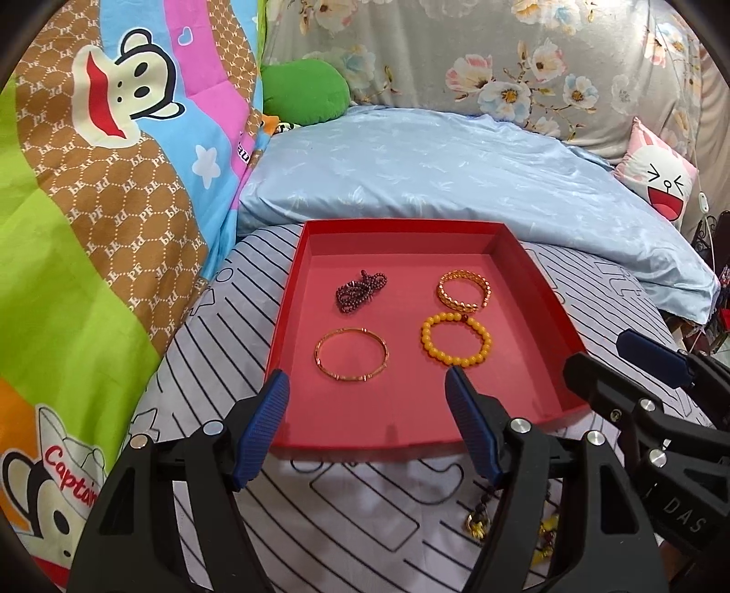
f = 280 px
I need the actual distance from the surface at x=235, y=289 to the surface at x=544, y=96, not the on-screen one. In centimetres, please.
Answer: 121.1
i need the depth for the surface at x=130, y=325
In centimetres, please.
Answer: 18.8
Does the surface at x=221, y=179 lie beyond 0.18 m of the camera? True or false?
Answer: True
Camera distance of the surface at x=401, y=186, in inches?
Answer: 15.5
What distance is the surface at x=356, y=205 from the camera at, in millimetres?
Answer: 367
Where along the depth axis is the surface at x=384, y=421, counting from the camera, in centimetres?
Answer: 19.1
